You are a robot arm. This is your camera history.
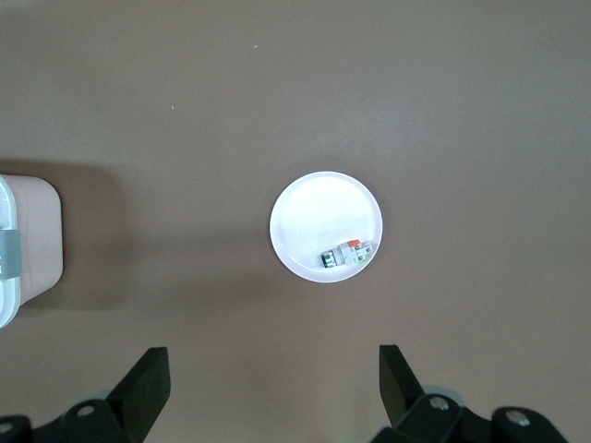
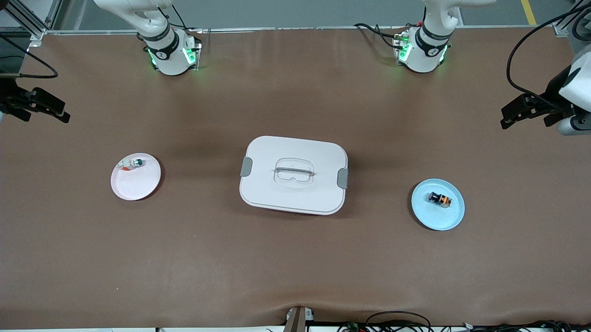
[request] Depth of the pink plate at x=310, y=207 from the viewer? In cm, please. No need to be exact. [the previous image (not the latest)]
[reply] Approximately 60cm.
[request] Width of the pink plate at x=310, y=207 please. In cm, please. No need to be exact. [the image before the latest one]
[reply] Approximately 19cm.
